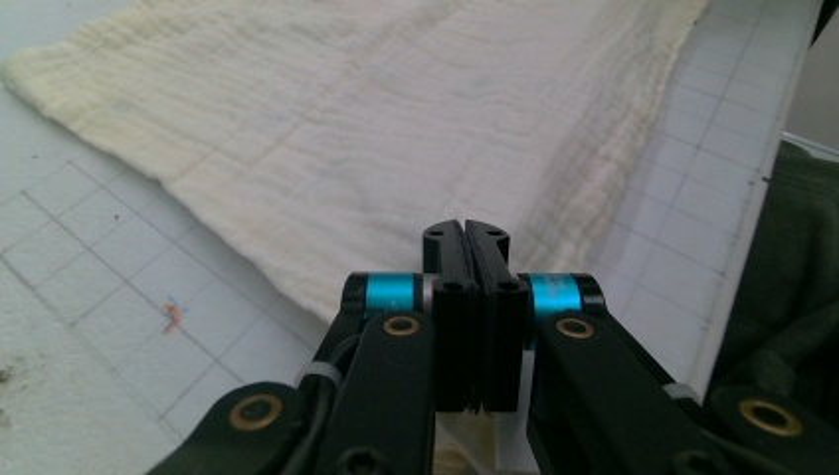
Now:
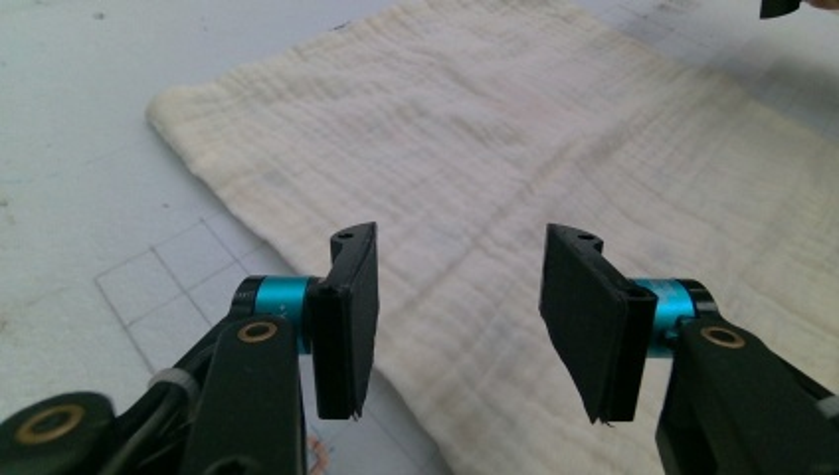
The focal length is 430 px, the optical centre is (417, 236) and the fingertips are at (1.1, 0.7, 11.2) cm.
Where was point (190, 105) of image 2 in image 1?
[39, 62]
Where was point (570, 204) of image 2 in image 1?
[393, 67]
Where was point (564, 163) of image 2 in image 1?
[390, 38]
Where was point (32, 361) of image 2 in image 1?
out of view
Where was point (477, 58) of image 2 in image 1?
out of view
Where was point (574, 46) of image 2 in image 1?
out of view
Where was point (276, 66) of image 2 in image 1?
[123, 16]
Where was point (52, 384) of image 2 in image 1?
out of view
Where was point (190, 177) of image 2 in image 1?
[46, 121]
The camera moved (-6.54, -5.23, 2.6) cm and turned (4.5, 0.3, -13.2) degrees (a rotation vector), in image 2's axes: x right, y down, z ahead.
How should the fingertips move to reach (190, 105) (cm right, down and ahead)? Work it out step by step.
In image 1: (39, 62)
Lens distortion: small
Without the rotation = (39, 62) rotated by (-4.5, -0.3, 13.2) degrees = (93, 21)
Disparity in x = 93 - 190 = -97 px
Pixels from centre = 93 - 417 = -324 px
Depth = (focal length * move right - pixels from centre * move ahead) / disparity = (430 * (-6.54) - (-324) * 2.6) / (-97) = (-2812.2 - (-842.4)) / (-97) = -1969.8 / (-97) = 20.3 cm
Right of the camera = (x - centre x) * depth / focal length = (190 - 417) * 20.3 / 430 = -10.7 cm
Down from the camera = (y - centre y) * depth / focal length = (105 - 236) * 20.3 / 430 = -6.2 cm
From the fingertips = (right, down, depth) - fingertips = (-10.7, -6.2, 20.3) - (1.1, 0.7, 11.2) = (-11.8, -6.9, 9.1) cm
If I closed now, would that point be between the fingertips? no
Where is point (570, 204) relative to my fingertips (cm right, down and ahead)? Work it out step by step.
In image 1: (393, 67)
Lens distortion: small
Without the rotation = (393, 67) rotated by (-4.5, -0.3, 13.2) degrees = (426, 103)
Disparity in x = 426 - 570 = -144 px
Pixels from centre = 426 - 417 = 9 px
Depth = (focal length * move right - pixels from centre * move ahead) / disparity = (430 * (-6.54) - 9 * 2.6) / (-144) = (-2812.2 - 23.4) / (-144) = -2835.6 / (-144) = 19.7 cm
Right of the camera = (x - centre x) * depth / focal length = (570 - 417) * 19.7 / 430 = 7.0 cm
Down from the camera = (y - centre y) * depth / focal length = (204 - 236) * 19.7 / 430 = -1.5 cm
From the fingertips = (right, down, depth) - fingertips = (7.0, -1.5, 19.7) - (1.1, 0.7, 11.2) = (5.9, -2.2, 8.5) cm
If I closed now, would that point be between the fingertips? no
